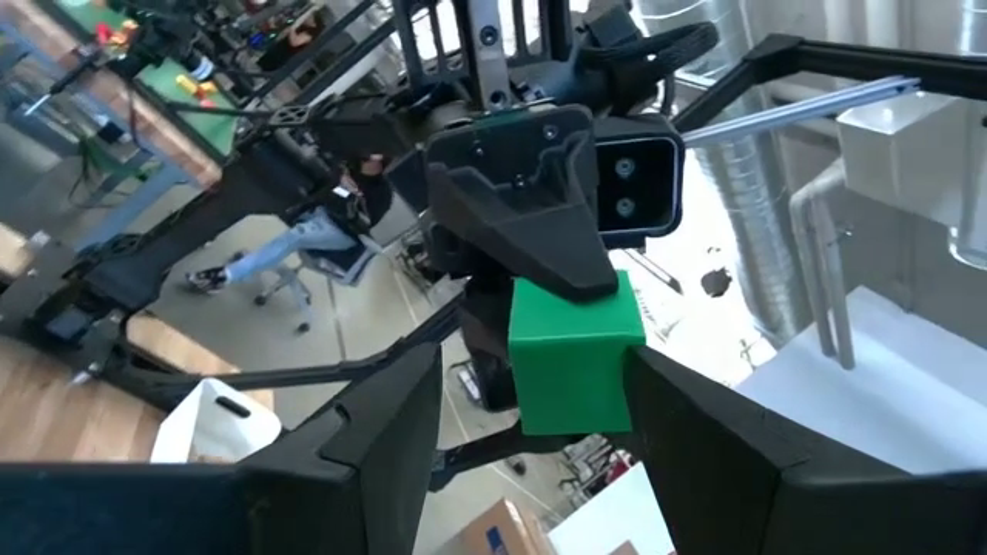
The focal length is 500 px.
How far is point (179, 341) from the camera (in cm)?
81.6
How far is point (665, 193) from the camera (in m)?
0.232
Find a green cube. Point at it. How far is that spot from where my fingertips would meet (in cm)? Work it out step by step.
Where the fingertips would meet: pixel (543, 369), depth: about 11.0 cm
Green cube: pixel (571, 338), depth: about 11.7 cm
Ahead = object depth - fingertip depth = 11.7 - 11.0 = 0.7 cm
Right of the fingertips: about 0.7 cm
Down from the fingertips: about -0.6 cm
Total distance = sqrt(ahead^2 + right^2 + down^2) = sqrt(0.7^2 + 0.7^2 + (-0.6)^2) = 1.2 cm
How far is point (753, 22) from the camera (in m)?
2.695
